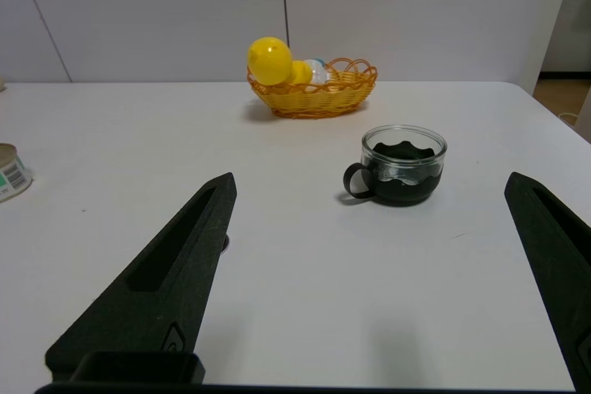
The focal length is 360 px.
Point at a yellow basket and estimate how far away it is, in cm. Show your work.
Pixel: (300, 100)
Opposite edges: (260, 98), (375, 81)
Apparent size = √((375 − 260)² + (98 − 81)²) = 116 px
Physical size ≈ 15.8 cm
Distance = focal length × physical size / apparent size = 360 × 15.8 / 116 = 49.0 cm
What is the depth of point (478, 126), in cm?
47.6
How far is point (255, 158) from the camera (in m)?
0.41
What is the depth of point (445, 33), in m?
0.58
